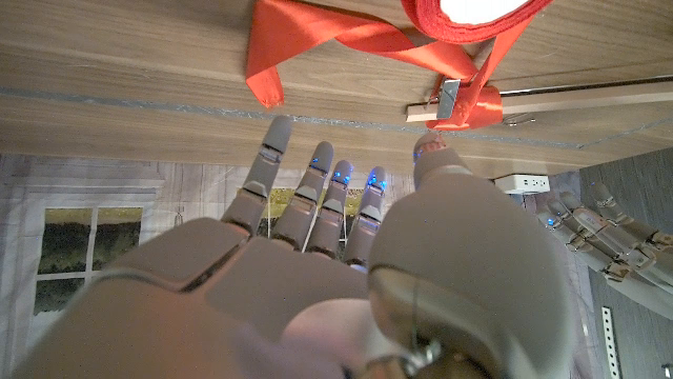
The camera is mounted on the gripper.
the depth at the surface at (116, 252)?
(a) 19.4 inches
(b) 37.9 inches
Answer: a
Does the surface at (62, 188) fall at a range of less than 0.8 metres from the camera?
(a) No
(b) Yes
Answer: b
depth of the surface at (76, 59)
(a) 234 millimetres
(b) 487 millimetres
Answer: a
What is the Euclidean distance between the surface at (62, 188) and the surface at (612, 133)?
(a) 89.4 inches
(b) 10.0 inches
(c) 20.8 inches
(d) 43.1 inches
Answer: d
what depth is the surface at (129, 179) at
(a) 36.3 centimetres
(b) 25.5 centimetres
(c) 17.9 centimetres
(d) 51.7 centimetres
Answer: d
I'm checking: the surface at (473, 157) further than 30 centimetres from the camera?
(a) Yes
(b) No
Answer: a
